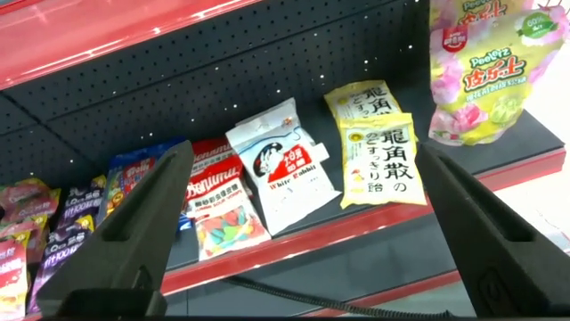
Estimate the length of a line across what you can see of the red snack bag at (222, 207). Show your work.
Real size: about 10.2 cm
Edge pixels: (194, 219), (249, 197)
Apparent size = sqrt((249 - 194)^2 + (219 - 197)^2) = 59 px
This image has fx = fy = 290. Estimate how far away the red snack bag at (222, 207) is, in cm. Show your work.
Distance = focal length * real size / apparent size = 290 * 10.2 / 59 = 50.1 cm
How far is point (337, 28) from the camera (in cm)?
53.2
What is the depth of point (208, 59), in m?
0.53
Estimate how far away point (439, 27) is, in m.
0.51
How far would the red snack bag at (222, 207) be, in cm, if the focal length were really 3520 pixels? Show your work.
Distance = focal length * real size / apparent size = 3520 * 10.2 / 59 = 608.5 cm
